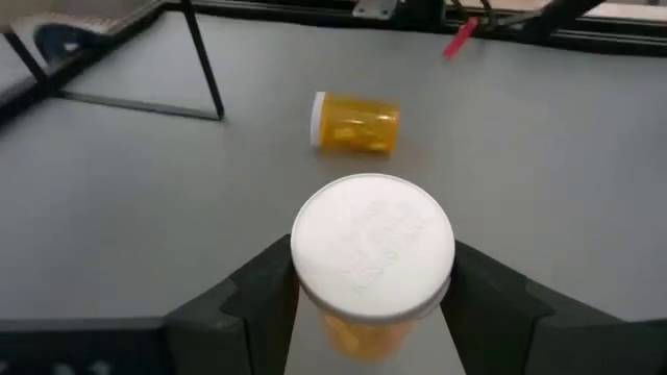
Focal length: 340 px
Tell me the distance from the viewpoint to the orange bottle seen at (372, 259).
Around 3.4 inches.
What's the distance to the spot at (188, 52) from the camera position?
Around 16.1 inches.
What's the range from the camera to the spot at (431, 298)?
Around 3.2 inches.
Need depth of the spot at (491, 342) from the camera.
Around 2.9 inches.
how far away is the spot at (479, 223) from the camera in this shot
Around 9.4 inches.
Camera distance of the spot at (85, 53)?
Around 15.3 inches.
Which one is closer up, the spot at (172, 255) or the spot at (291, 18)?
The spot at (172, 255).
